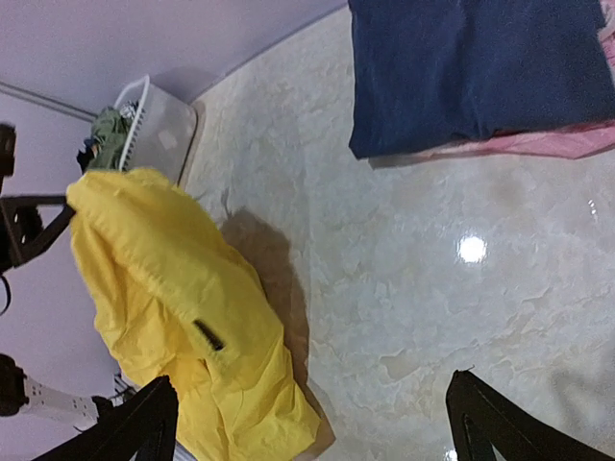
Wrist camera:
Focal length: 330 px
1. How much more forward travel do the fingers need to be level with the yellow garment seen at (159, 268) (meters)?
0.160
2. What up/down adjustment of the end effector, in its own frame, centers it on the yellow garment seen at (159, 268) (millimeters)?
down: 52
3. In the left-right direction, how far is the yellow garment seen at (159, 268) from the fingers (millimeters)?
left: 128
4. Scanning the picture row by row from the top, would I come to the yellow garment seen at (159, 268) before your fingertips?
yes
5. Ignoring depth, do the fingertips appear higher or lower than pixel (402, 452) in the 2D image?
higher
